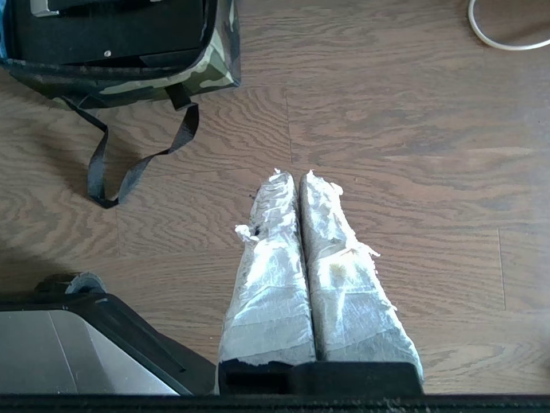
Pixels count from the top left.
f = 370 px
Check whether the distance from the camera to the bag at (154,86) exceeds 0.8m. Answer: No.
Is the gap between the camera and the spot at pixel (134,303) smaller than 0.89m? Answer: Yes.
What distance is the spot at pixel (547,328) from the camera at? Measure in metres. Answer: 0.605
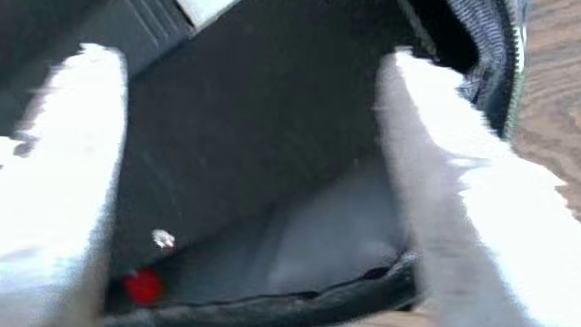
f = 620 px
Check whether the distance from the camera to the spot at pixel (178,14) exceeds 0.1m. Answer: Yes.
Is the gap between the camera and the case at (252,76) smaller than 0.1m? Answer: No.
What distance is the spot at pixel (140,247) from the camera at? Measure in metres. Answer: 0.268
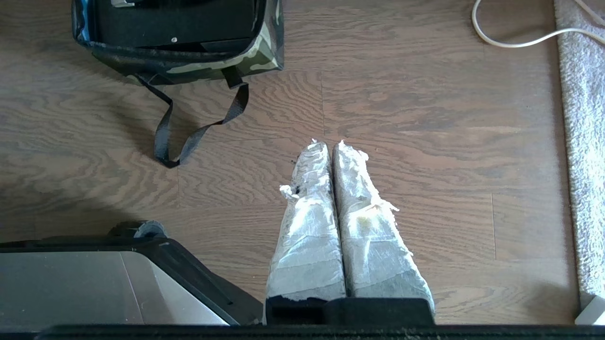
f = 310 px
Check whether the distance from the camera to the bag at (264,52) exceeds 0.9m. Answer: No.
Is the gap between the camera and the spot at pixel (544,31) smaller than 0.4m? Answer: No.
What distance is the spot at pixel (45,130) from the camera at? Measure in metres. Answer: 0.637
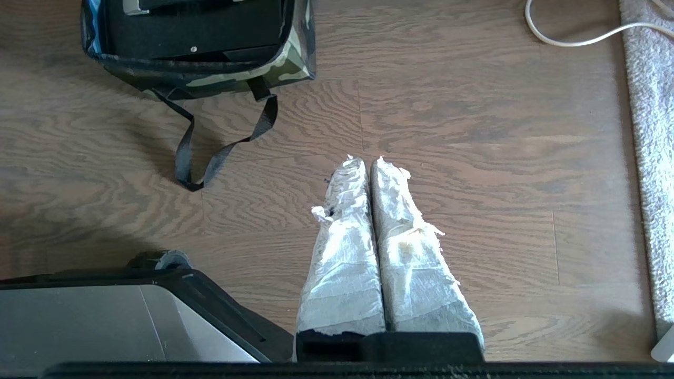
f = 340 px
Check whether the distance from the camera to the spot at pixel (477,116) exceeds 1m. Answer: No.
Is the gap between the camera and the bag at (232,73) smaller than 0.3m? Answer: No.
What distance is the spot at pixel (317,28) from the camera at? Measure in metres. Answer: 0.619
